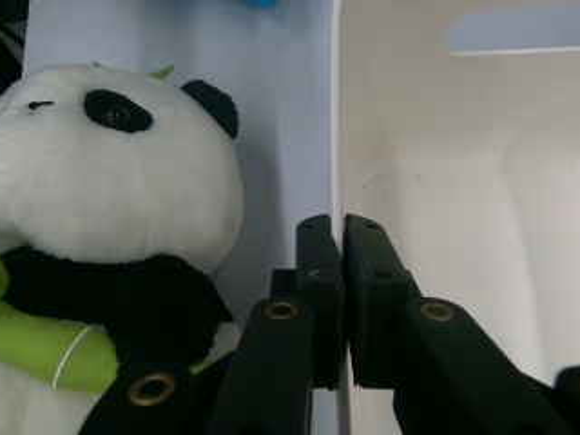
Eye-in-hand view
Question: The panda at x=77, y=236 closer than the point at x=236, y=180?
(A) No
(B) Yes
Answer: B

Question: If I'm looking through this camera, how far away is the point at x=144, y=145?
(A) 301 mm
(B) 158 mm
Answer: B

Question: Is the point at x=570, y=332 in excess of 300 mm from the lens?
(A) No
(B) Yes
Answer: A

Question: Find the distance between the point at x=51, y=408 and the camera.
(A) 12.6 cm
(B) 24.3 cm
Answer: A

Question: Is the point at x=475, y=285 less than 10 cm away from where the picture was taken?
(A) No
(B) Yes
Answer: A

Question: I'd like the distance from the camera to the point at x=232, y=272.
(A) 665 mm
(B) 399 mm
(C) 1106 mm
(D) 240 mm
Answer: D

